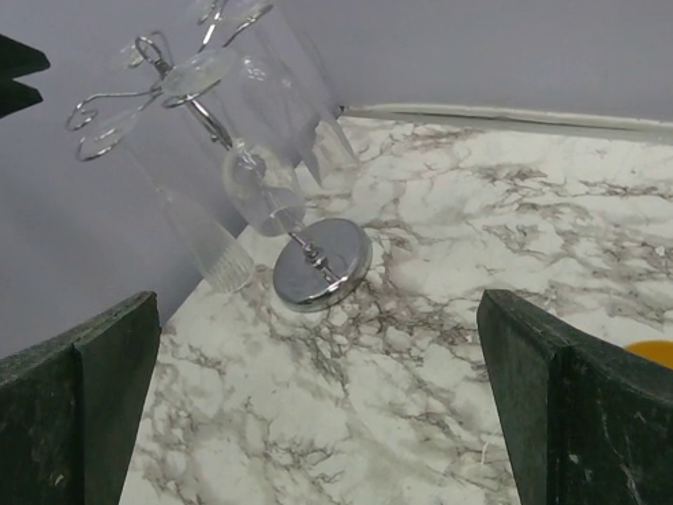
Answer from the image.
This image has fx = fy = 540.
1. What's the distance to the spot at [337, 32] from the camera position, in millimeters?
Around 852 millimeters.
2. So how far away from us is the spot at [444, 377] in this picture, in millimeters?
Around 548 millimeters.
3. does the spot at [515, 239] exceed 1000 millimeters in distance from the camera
No.
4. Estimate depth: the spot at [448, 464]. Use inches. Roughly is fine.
Around 19 inches.
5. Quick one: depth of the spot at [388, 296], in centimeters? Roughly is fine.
Around 65 centimeters.
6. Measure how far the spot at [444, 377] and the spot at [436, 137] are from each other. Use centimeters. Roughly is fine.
Around 39 centimeters.
